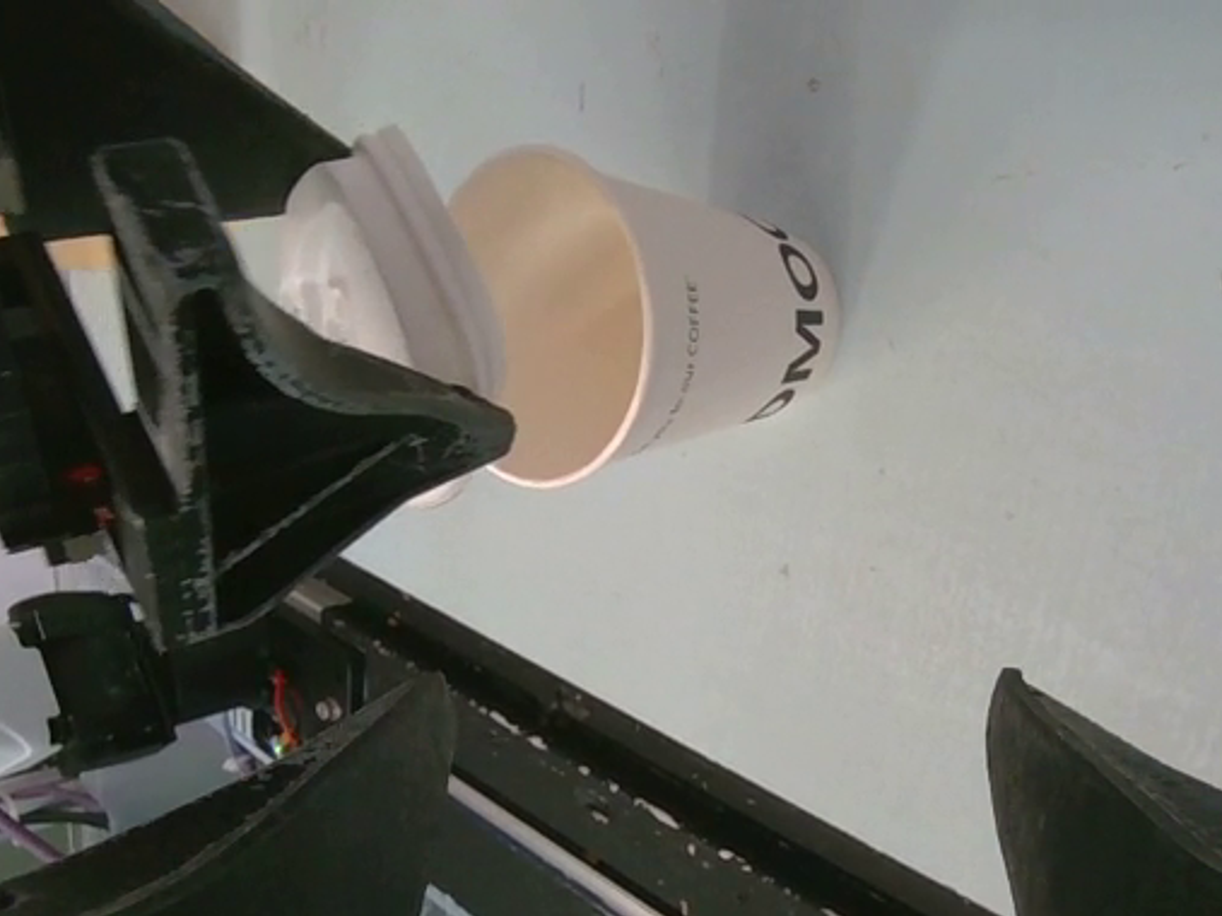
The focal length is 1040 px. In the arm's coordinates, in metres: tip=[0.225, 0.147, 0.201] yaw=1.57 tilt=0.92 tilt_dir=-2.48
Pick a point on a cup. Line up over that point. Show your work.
Cup: pixel (664, 302)
Where the gripper would land: (1139, 525)
Gap right in the image ≈ -0.088 m
Gap up in the image ≈ 0.060 m
Image right, in the arm's axes = (cos(yaw), sin(yaw)) = (cos(1.57), sin(1.57)) = (0.001, 1.000)
Image up, in the arm's axes = (-sin(yaw), cos(yaw)) = (-1.000, 0.001)
Move = gap right × image right + gap up × image up = -0.088 × (0.001, 1.000) + 0.060 × (-1.000, 0.001) = (-0.060, -0.088) m
Target = tip + move = (0.225, 0.147) + (-0.060, -0.088) = (0.165, 0.059) m
Length of the move = √((-0.060)² + (-0.088)²) = 0.107 m
Already lined up (within 0.02 m)? 0.107 ≥ 0.02, so no
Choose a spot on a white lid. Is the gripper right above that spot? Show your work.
White lid: pixel (382, 283)
Where the gripper would land: (1139, 525)
Gap right in the image ≈ -0.109 m
Gap up in the image ≈ 0.063 m
Image right, in the arm's axes = (cos(yaw), sin(yaw)) = (cos(1.57), sin(1.57)) = (0.001, 1.000)
Image up, in the arm's axes = (-sin(yaw), cos(yaw)) = (-1.000, 0.001)
Move = gap right × image right + gap up × image up = -0.109 × (0.001, 1.000) + 0.063 × (-1.000, 0.001) = (-0.063, -0.109) m
Target = tip + move = (0.225, 0.147) + (-0.063, -0.109) = (0.162, 0.038) m
Length of the move = √((-0.063)² + (-0.109)²) = 0.126 m
Lined up (within 0.02 m)? 0.126 ≥ 0.02, so no
